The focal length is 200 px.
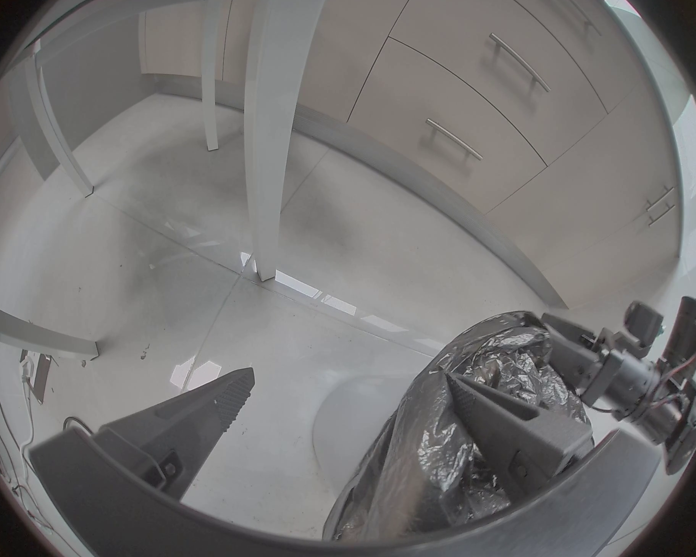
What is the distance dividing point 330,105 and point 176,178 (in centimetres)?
38.5

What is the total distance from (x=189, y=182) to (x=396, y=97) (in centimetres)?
47.2

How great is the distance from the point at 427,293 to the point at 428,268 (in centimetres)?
6.7

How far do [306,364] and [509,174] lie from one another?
60.5 cm

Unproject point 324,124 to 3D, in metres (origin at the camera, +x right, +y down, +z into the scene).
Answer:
(-0.060, -0.415, 0.444)

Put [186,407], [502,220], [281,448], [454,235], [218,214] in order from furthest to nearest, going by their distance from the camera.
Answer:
[454,235] > [502,220] > [218,214] > [281,448] > [186,407]

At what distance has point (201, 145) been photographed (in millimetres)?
355

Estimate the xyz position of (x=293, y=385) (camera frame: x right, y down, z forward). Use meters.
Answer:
(-0.081, 0.162, 0.270)

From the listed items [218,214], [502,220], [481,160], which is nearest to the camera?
[218,214]

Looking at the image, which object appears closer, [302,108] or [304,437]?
[304,437]

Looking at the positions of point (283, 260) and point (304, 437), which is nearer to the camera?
point (304, 437)

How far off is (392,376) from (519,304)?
25.47 inches

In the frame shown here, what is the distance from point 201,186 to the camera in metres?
0.323

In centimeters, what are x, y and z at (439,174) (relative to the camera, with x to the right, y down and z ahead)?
(23.5, -26.5, 44.4)

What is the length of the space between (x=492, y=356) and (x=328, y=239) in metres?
0.343

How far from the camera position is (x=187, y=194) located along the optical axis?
1.002 feet

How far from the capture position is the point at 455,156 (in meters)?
0.388

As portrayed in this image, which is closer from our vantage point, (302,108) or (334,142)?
(302,108)

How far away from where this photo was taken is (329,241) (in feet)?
1.276

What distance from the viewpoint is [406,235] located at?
48.3 cm

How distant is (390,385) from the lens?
324mm

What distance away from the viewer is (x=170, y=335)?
0.223 meters

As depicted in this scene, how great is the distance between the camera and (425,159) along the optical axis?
422 mm
